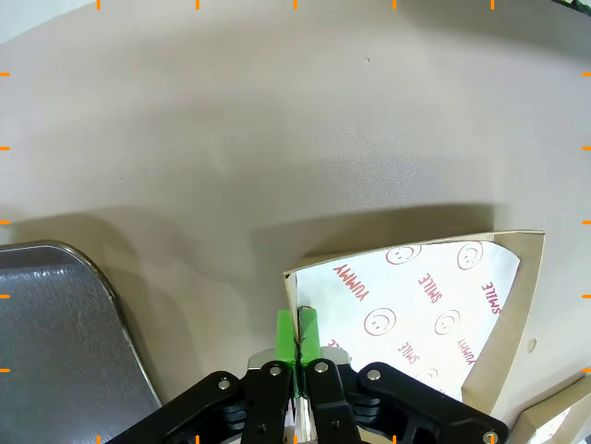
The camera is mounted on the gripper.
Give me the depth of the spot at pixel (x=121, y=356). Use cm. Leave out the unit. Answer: 16.1
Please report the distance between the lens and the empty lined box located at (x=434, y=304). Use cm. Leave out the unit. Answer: 16.1
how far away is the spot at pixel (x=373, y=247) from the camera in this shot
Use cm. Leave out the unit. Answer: 15.6
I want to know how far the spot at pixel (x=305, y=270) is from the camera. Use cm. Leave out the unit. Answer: 14.7
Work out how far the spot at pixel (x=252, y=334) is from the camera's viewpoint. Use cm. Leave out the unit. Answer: 16.6
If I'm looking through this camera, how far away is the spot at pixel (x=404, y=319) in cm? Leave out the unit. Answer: 16.2
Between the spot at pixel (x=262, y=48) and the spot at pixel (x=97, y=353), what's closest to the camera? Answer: spot at pixel (x=262, y=48)
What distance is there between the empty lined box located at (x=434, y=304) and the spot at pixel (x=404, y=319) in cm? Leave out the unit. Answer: 1.8
